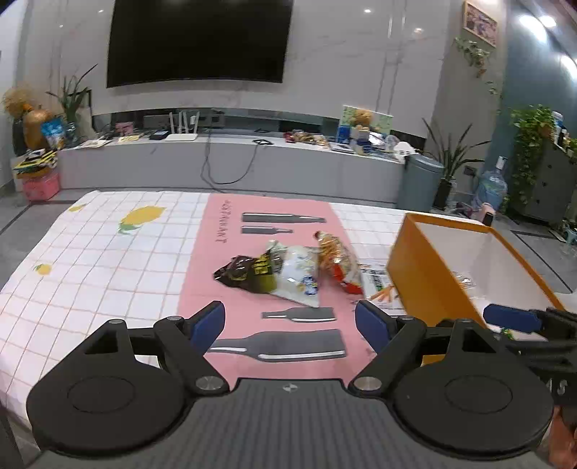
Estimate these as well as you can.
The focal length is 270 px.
Input: Camera-wise, the spot at x=326, y=176 or the spot at x=112, y=240, which is closer?
Output: the spot at x=112, y=240
Input: Based on this photo, what's the distance between the spot at x=211, y=18 and the spot at x=121, y=99 in centimeters?
Output: about 80.8 cm
Input: In terms of distance to the camera, which is greater: the spot at x=250, y=176 or the spot at x=383, y=412?
Output: the spot at x=250, y=176
Input: Along the viewing direction, how far away is the spot at x=121, y=99 in centimeters?
Output: about 138.7 cm
